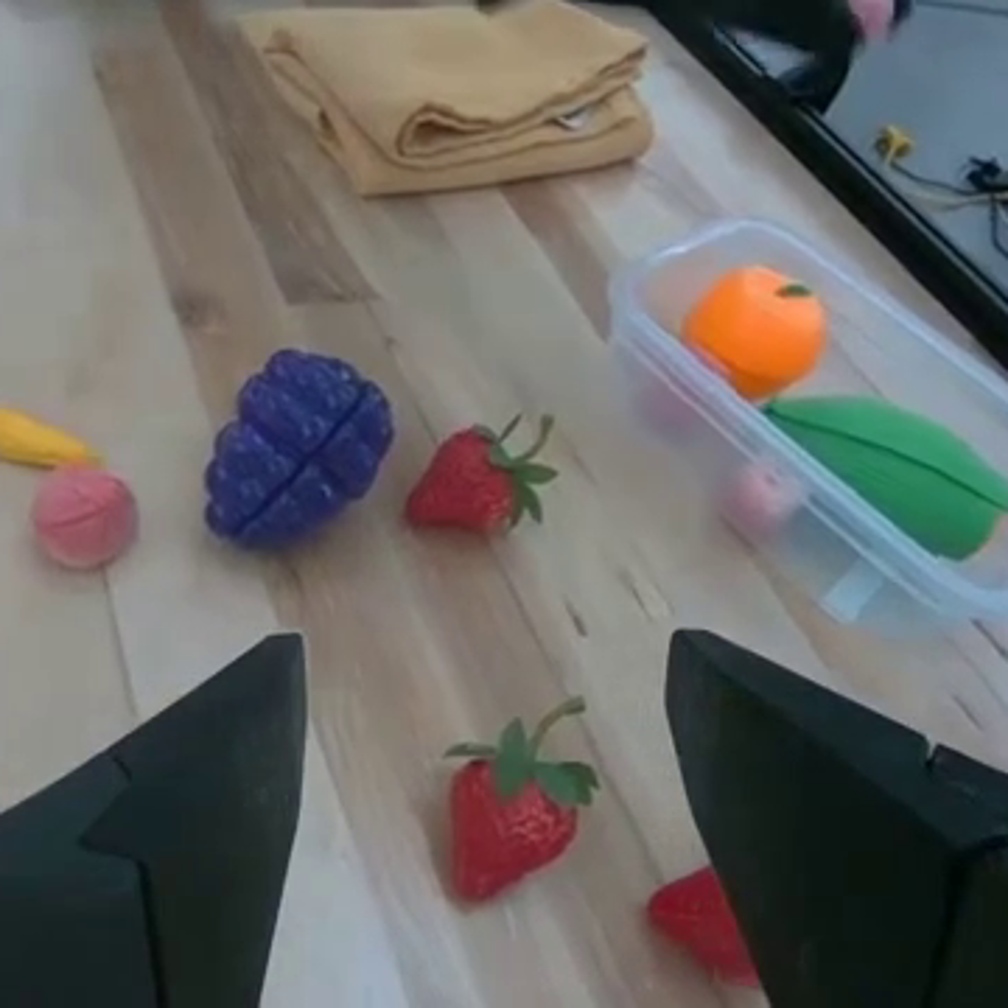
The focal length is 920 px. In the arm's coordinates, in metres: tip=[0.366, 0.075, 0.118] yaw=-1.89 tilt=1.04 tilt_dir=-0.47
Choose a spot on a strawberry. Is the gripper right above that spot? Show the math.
Strawberry: at (516, 799)
Going straight down, the gripper lands at: (297, 938)
Gap right in the picture ≈ 0.047 m
Gap up in the picture ≈ 0.028 m
Picture right, in the arm's axes = (cos(yaw), sin(yaw)) = (cos(-1.89), sin(-1.89)) = (-0.314, -0.949)
Picture up, in the arm's axes = (-sin(yaw), cos(yaw)) = (0.949, -0.314)
Move = gap right × picture right + gap up × picture up = 0.047 × (-0.314, -0.949) + 0.028 × (0.949, -0.314) = (0.012, -0.053) m
Goal = tip + move = (0.366, 0.075) + (0.012, -0.053) = (0.378, 0.022) m
Distance to move = √(0.012² + (-0.053)²) = 0.054 m
Lined up (within 0.02 m)? 0.054 ≥ 0.02, so no
